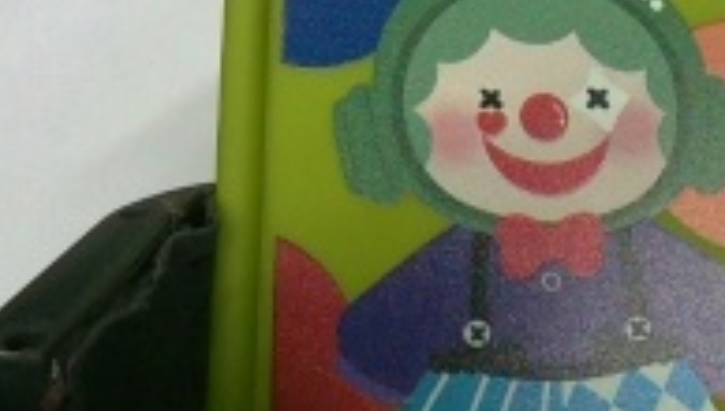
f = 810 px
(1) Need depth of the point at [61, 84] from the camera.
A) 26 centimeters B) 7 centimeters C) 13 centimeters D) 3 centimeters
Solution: A) 26 centimeters
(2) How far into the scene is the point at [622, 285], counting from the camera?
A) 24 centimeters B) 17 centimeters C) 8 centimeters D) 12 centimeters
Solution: C) 8 centimeters
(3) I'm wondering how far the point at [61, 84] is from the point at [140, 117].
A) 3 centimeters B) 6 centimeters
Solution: A) 3 centimeters
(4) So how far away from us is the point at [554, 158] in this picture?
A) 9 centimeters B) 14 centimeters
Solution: A) 9 centimeters
